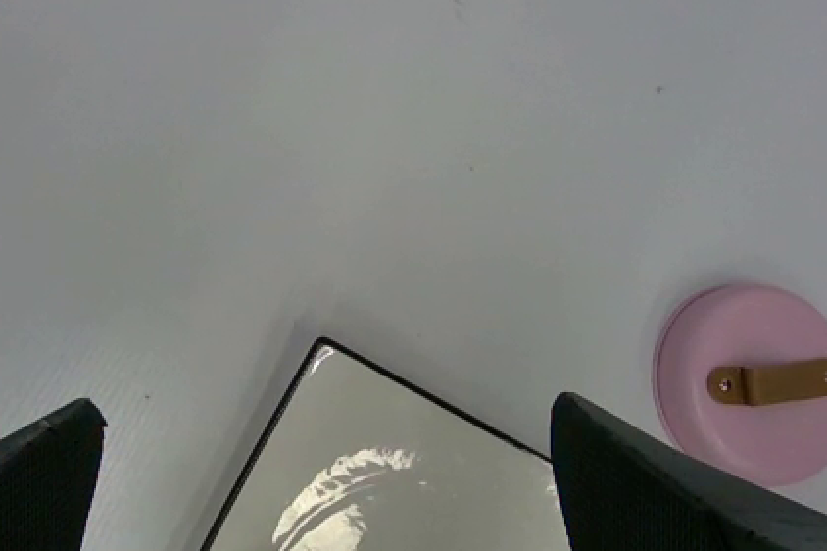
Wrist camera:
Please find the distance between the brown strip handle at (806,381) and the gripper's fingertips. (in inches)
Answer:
13.6 inches
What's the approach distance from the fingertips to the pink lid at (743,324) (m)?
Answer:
0.168 meters
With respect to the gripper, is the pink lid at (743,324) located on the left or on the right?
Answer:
Right
